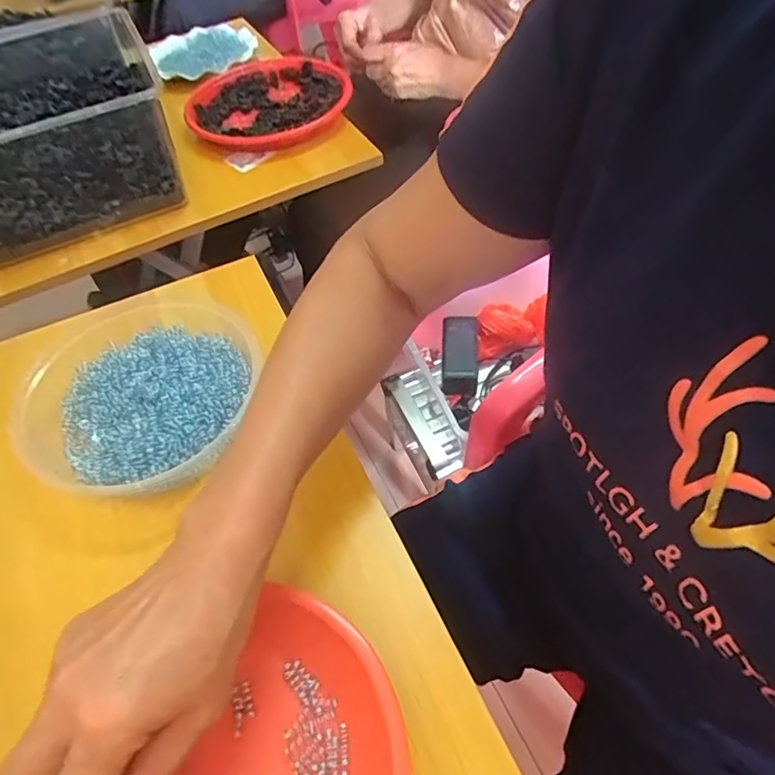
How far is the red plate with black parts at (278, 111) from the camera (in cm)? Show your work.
Endpoints: (184, 117), (352, 91)
Actual size ≈ 25.8 cm
Size in pixels = sqrt((352 - 184)^2 + (117 - 91)^2) = 170 px
Focal length ≈ 550 px
Distance from the camera = focal length * actual size / size in pixels = 550 * 25.8 / 170 = 83.5 cm
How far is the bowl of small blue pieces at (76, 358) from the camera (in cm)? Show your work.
Endpoints: (14, 397), (249, 397)
Actual size ≈ 19.0 cm
Size in pixels = 249 - 14 = 235 px
Distance from the camera = focal length * actual size / size in pixels = 550 * 19.0 / 235 = 44.5 cm
